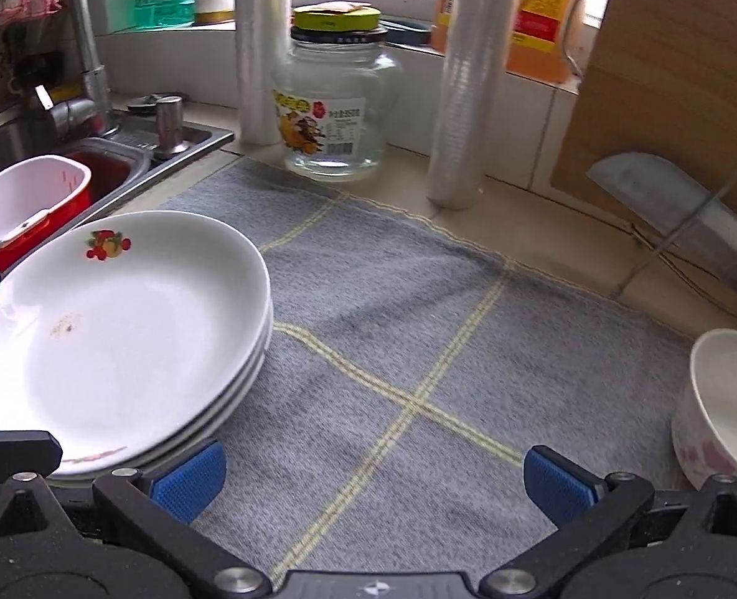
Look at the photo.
Prompt: Between the spot at column 7, row 515 and the spot at column 325, row 249, which is nearer the lens?
Response: That would be the spot at column 7, row 515.

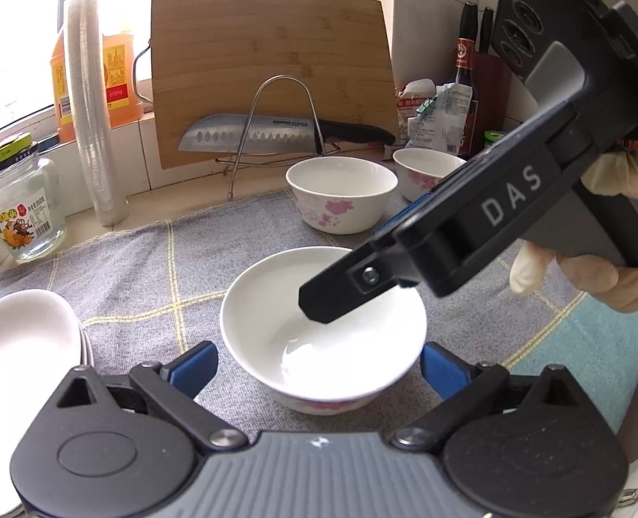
Prompt: Between the spot at column 308, row 158 and the spot at column 191, row 228, which is nearer the lens?
Response: That would be the spot at column 191, row 228.

